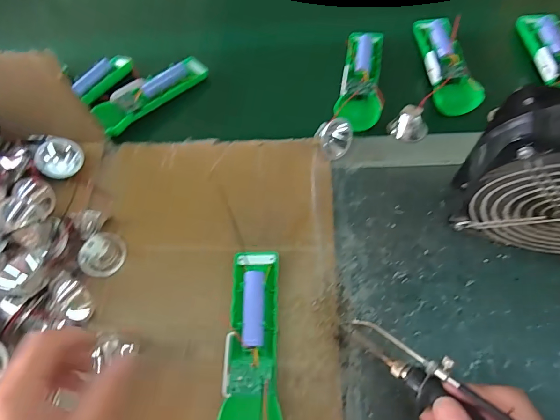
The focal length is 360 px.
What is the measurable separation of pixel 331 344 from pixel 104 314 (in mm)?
220

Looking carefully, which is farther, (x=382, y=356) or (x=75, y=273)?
(x=75, y=273)

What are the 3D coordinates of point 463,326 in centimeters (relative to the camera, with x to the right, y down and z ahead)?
(16.4, 10.4, 32.2)

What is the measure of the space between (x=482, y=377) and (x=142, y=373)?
0.957ft

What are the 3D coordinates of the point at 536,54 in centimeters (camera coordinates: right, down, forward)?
(28.2, -17.1, 40.1)

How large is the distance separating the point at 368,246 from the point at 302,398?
0.154 metres

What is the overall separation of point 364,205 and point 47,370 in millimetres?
302

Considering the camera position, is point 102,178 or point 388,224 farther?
point 102,178

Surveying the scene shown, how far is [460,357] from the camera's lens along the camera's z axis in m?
0.313

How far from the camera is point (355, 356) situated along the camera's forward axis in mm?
320

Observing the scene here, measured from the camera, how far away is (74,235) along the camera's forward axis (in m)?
0.360

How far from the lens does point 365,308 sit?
33.7 cm

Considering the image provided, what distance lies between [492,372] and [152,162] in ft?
1.296

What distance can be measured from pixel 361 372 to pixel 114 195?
1.030 feet

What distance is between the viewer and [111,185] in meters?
0.403

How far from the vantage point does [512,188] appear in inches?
10.69

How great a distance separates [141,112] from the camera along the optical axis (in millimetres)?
449

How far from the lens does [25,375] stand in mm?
214

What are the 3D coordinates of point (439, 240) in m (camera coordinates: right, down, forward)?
(0.156, 0.030, 0.353)

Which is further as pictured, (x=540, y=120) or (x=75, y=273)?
(x=75, y=273)

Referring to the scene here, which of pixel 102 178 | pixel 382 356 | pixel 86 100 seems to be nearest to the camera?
pixel 382 356

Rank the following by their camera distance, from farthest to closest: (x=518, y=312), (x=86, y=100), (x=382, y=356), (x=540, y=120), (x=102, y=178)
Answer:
(x=86, y=100) → (x=102, y=178) → (x=518, y=312) → (x=382, y=356) → (x=540, y=120)

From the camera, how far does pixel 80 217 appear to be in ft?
1.193
